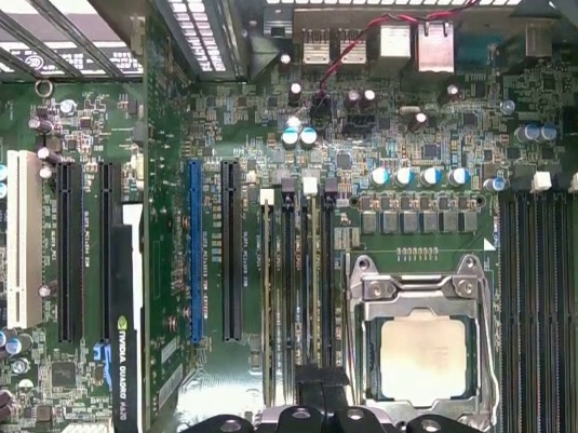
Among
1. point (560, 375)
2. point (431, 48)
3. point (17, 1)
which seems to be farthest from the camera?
point (560, 375)

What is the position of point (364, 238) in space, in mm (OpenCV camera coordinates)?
(39, 11, 221)

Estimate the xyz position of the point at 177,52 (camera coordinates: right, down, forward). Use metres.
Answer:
(-0.048, -0.070, 0.184)

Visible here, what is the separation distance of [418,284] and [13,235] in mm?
200

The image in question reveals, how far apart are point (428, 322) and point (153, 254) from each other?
139 mm

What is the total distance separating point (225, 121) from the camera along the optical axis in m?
0.222

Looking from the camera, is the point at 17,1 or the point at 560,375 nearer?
the point at 17,1

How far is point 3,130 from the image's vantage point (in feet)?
0.720

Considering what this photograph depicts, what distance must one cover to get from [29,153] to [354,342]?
18.5 centimetres

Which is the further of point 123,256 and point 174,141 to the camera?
point 174,141

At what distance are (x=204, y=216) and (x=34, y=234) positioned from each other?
0.084m

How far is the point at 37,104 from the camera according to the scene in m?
0.220

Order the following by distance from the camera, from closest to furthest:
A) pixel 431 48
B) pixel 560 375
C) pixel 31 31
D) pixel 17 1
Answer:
1. pixel 17 1
2. pixel 31 31
3. pixel 431 48
4. pixel 560 375

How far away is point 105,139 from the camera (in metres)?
0.221

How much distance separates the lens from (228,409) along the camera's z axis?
21.6 cm

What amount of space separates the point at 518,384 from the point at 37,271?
25.2 cm

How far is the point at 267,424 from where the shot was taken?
10.8cm

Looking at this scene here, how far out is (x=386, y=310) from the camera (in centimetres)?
21.4

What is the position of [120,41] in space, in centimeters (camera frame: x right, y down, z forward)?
(-7.0, -7.3, 17.9)

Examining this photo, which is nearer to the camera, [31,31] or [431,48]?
[31,31]

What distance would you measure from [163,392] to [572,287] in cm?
20.5

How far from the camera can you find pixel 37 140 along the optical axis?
216mm

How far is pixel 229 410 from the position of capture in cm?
21.6
